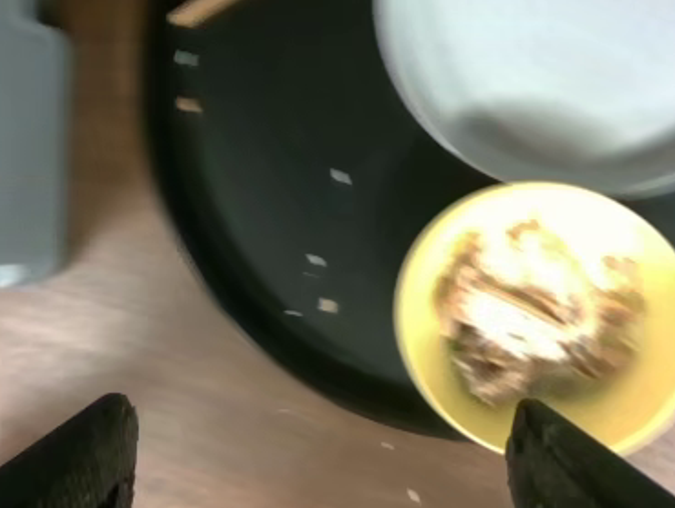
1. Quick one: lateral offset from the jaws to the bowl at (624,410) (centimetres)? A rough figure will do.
Best guess: 13 centimetres right.
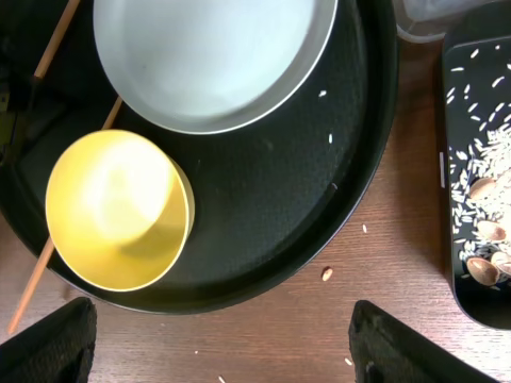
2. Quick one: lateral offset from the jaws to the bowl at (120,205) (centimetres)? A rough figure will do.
Best guess: 9 centimetres left.
